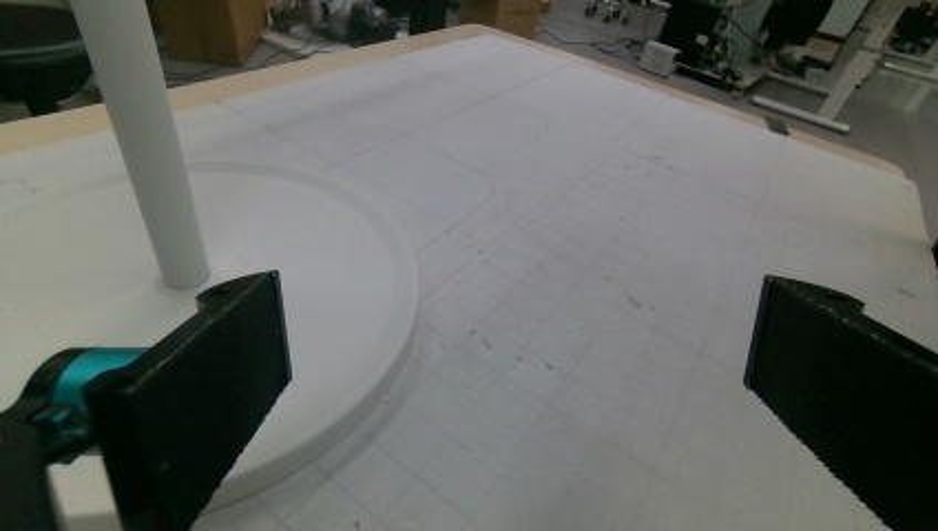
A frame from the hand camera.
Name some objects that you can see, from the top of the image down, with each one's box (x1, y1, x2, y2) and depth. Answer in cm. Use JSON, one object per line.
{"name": "cardboard box", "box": [157, 0, 268, 66], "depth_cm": 199.6}
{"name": "black office chair", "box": [0, 2, 93, 115], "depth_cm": 85.7}
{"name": "white power adapter", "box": [639, 40, 679, 77], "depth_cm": 275.3}
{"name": "white round base stand", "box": [0, 164, 418, 529], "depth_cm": 20.9}

